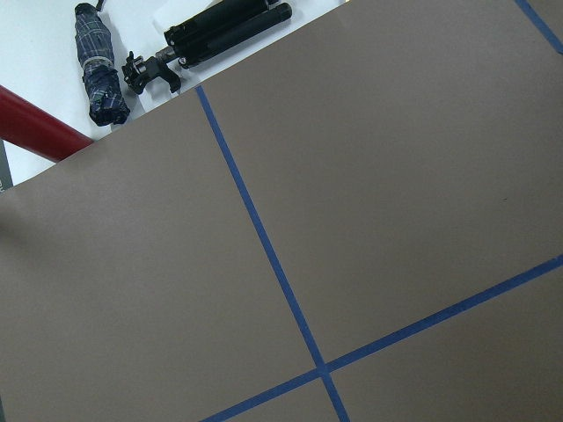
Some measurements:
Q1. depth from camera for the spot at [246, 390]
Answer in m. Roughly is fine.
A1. 0.46 meters.

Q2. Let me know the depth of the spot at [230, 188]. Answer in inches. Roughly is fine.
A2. 20 inches.

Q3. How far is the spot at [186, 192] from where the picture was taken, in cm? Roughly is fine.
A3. 53 centimeters.

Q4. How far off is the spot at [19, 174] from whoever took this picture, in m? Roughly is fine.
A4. 0.69 meters.

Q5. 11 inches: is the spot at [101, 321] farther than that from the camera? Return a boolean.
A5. True

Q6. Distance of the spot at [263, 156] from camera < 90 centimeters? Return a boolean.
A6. True

